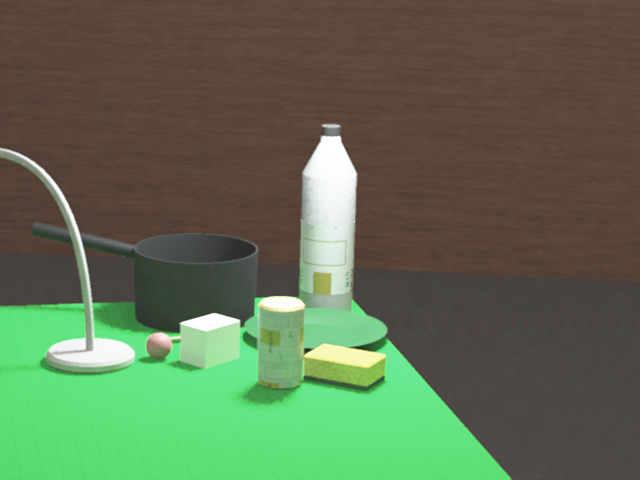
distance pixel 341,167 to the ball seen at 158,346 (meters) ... 0.44
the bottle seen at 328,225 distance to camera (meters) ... 2.88
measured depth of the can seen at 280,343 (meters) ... 2.53
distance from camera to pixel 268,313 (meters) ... 2.53
